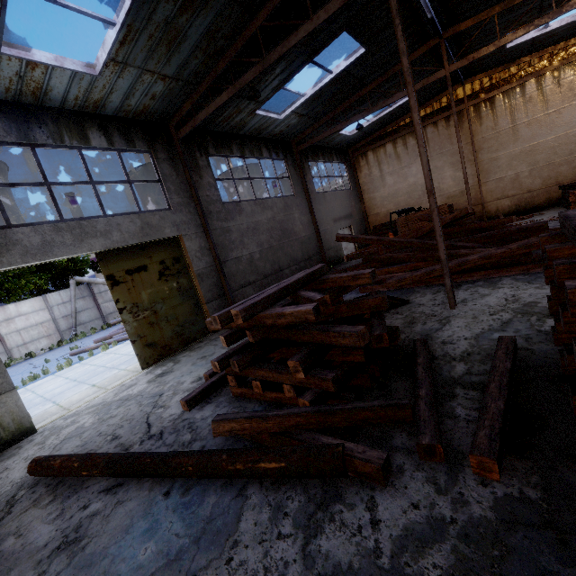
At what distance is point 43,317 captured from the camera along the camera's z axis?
20328 mm

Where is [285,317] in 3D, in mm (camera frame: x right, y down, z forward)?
(-37, 484, 4766)

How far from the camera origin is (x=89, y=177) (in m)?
8.45

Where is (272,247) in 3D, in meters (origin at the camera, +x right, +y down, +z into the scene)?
(-0.78, -2.04, 14.33)

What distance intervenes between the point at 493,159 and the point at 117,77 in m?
20.4

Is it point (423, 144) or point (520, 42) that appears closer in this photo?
point (423, 144)

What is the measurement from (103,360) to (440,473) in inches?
532

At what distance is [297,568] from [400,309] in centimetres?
646

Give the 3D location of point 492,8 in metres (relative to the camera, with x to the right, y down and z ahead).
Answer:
(7.49, -10.22, 10.53)

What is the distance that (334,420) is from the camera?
3803 millimetres

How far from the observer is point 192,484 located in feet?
12.5

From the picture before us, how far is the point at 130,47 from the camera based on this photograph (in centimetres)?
702

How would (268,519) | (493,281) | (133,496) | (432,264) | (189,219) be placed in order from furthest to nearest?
(189,219) → (432,264) → (493,281) → (133,496) → (268,519)

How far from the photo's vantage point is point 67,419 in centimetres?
711

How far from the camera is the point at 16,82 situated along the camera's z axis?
680 cm

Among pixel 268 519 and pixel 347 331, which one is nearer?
pixel 268 519

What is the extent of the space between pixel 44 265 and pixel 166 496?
26.5 meters

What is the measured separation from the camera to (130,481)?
13.9 ft

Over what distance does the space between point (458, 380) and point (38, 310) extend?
2556cm

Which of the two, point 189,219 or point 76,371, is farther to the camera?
point 76,371

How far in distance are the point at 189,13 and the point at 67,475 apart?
9.76 metres

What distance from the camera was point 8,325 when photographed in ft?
62.1

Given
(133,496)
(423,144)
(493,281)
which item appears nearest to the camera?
(133,496)
